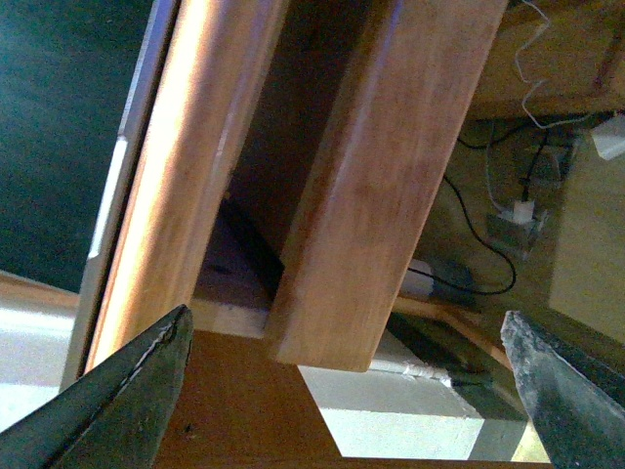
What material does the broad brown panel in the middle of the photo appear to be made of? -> It appears to be made of wood.
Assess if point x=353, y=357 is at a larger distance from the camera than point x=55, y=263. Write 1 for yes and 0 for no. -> 0
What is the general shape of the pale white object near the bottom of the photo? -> Box-like, with flat sides
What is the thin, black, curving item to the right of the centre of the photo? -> It appears to be an electrical cable.
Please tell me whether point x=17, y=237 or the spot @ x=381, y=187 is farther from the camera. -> point x=17, y=237
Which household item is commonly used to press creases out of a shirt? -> A clothes iron
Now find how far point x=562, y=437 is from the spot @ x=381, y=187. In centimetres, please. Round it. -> ~9 cm
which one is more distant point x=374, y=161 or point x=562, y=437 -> point x=374, y=161
